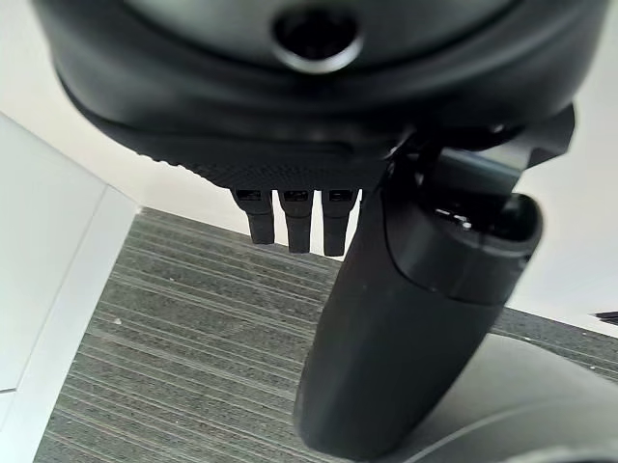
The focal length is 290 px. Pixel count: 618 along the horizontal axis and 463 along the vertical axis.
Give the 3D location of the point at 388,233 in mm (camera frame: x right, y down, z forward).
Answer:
(14, -2, 61)

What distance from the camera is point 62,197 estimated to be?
43.7cm

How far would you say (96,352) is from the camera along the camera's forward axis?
50.8 cm

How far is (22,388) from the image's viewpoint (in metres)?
0.447

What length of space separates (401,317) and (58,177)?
551 millimetres

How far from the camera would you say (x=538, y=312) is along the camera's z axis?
506mm

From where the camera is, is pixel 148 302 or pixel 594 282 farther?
pixel 148 302

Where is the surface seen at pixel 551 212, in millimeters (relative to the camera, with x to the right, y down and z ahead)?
(175, -24, 224)

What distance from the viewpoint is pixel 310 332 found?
523 millimetres

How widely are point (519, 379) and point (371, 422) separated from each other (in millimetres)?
45

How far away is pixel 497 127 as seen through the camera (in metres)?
0.055

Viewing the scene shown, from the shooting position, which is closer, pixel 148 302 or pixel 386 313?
pixel 386 313

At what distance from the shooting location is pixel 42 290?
442 millimetres

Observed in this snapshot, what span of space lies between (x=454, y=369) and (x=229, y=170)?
7.6cm

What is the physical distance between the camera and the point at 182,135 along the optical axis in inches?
2.22

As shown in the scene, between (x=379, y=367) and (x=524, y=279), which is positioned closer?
(x=379, y=367)

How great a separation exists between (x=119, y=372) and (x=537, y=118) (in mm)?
640

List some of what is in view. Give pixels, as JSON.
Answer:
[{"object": "grey striped floor", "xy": [173, 367]}]
